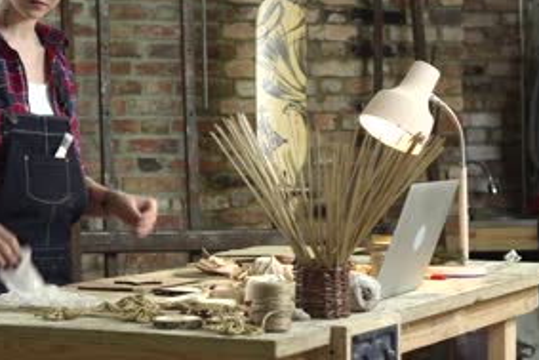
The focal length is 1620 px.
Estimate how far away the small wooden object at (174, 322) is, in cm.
281.6
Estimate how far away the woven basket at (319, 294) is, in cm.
298.8
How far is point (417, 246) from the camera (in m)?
3.377
